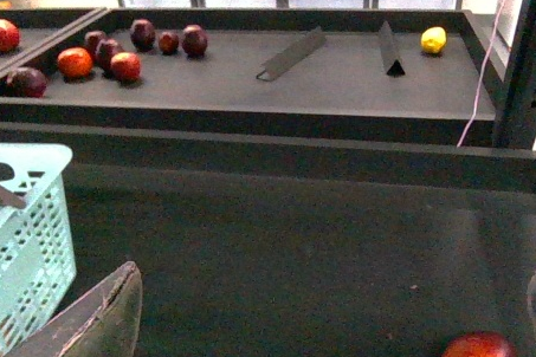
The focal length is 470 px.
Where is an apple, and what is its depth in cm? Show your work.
Pixel: (0, 32)
Opposite edges: (1, 19), (1, 52)
Apparent size = 52 - 19 = 33 px
Real size ≈ 10.2 cm
Distance = focal length × real size / apparent size = 470 × 10.2 / 33 = 145.3 cm
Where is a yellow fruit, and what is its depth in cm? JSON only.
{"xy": [433, 40], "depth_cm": 130.2}
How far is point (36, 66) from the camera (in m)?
1.219
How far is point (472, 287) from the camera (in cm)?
61.8
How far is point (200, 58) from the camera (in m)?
1.341
